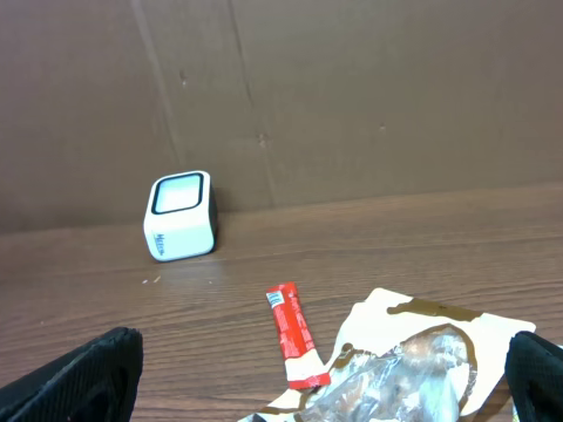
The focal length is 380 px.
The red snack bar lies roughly 9.3 inches from the fingertips.
